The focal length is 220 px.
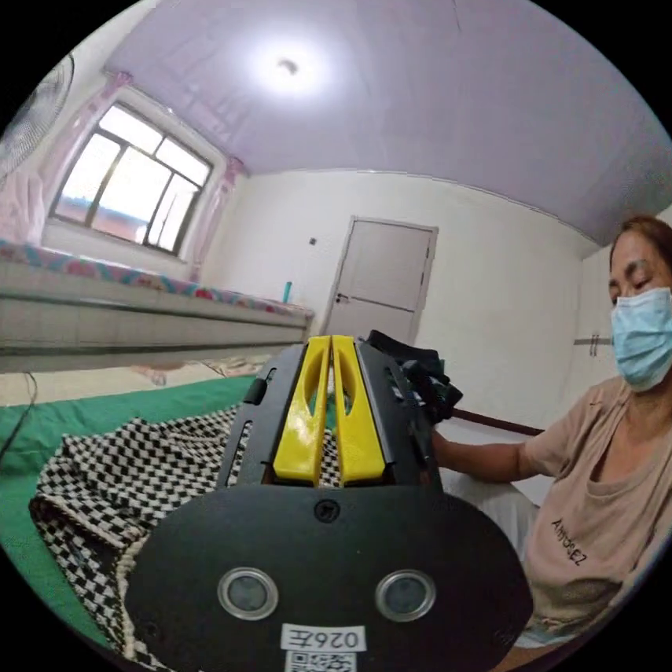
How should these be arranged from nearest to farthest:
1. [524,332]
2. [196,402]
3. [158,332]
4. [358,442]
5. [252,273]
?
[358,442], [196,402], [158,332], [524,332], [252,273]

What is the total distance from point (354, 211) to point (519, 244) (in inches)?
83.74

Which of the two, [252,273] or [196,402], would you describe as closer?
[196,402]

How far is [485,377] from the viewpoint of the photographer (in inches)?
80.37

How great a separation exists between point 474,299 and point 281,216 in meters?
2.78

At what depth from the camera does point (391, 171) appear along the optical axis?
2558mm

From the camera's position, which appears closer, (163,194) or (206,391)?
(206,391)

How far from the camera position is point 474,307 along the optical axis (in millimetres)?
2128

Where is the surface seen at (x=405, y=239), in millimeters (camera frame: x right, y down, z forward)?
(826, -1145, 2407)

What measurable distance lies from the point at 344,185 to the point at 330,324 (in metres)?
1.99

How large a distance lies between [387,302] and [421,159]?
1939 millimetres

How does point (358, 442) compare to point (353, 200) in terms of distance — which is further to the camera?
point (353, 200)

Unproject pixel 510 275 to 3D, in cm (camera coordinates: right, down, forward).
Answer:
(199.3, -70.5, 201.5)

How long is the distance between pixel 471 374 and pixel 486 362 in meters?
0.20

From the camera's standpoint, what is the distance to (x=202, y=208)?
273.0 cm

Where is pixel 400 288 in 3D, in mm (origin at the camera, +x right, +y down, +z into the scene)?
(725, -542, 2398)

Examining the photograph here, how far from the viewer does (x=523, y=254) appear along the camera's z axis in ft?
6.45

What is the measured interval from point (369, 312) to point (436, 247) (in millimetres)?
1103

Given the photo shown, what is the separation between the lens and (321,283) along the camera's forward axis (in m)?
2.68

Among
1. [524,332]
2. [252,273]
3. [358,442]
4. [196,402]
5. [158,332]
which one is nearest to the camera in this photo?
[358,442]

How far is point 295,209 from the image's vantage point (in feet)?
9.42

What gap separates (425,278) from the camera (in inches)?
91.43

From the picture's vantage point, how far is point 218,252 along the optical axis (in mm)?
3175
